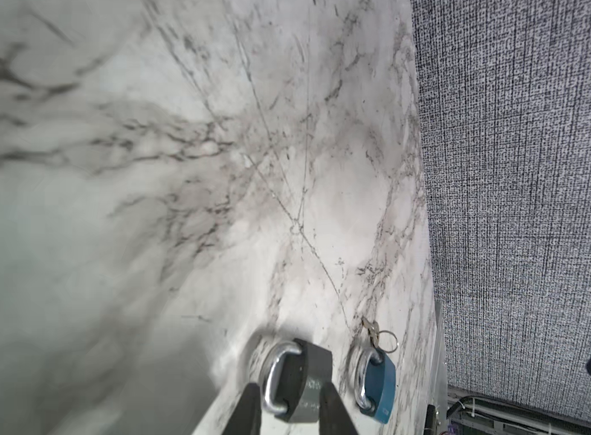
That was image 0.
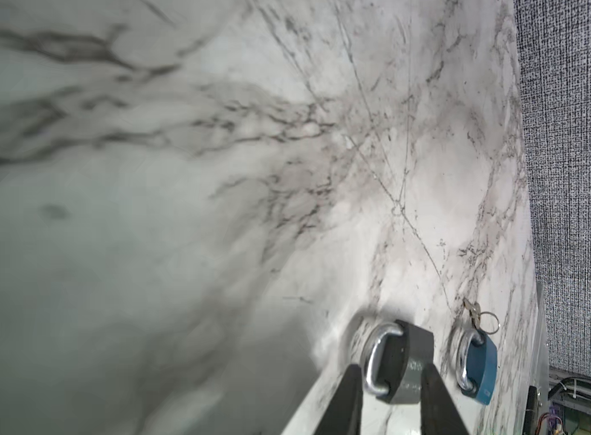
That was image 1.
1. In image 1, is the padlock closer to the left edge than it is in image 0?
no
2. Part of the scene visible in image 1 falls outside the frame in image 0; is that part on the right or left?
left
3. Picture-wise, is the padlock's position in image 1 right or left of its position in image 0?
right
